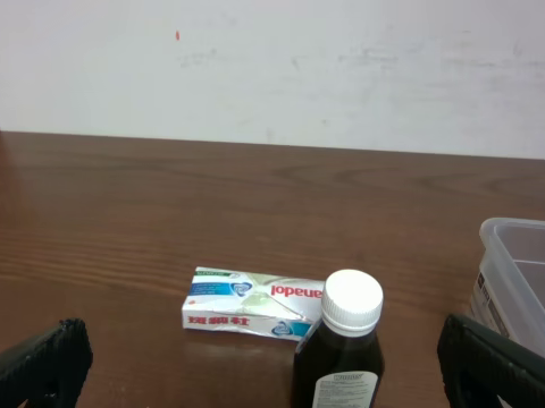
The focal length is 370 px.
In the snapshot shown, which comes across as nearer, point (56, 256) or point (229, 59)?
point (56, 256)

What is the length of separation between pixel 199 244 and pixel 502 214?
36.6cm

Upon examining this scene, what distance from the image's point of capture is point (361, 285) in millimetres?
191

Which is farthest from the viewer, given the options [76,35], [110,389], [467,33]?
[76,35]

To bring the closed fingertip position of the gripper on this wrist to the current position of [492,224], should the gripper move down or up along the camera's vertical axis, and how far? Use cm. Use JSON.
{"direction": "up", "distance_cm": 2.0}

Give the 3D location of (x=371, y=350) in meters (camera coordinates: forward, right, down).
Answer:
(0.196, 0.052, 0.077)

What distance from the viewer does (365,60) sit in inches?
21.49

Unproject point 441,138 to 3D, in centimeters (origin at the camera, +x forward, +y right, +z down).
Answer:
(59.6, 26.7, -10.4)

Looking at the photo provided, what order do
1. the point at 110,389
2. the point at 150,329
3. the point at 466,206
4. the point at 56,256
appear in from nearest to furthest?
the point at 110,389 → the point at 150,329 → the point at 56,256 → the point at 466,206

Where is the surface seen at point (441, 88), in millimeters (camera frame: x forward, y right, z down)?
(558, 250, -172)

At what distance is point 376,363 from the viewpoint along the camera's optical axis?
7.86 inches

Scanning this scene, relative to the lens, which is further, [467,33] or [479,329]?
[467,33]

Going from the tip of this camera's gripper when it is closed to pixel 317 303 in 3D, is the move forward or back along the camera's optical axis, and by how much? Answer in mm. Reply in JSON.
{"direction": "forward", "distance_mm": 190}

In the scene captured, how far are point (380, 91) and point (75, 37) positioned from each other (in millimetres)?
483

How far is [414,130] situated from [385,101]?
2.74 inches

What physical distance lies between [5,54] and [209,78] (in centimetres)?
34.7

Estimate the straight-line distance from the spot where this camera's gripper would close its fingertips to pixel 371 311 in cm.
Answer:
10.3

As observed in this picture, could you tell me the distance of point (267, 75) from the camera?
0.569 m

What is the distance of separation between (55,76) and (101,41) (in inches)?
4.37

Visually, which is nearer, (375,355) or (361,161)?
(375,355)

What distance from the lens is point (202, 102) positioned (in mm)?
600

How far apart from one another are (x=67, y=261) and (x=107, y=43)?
0.375 metres

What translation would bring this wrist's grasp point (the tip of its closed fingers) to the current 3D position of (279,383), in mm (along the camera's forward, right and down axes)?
(165, 10, 94)

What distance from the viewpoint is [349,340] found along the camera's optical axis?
0.188m

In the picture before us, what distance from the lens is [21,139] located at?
2.038 ft

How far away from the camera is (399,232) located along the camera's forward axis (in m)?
0.420

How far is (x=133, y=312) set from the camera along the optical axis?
30.8 cm
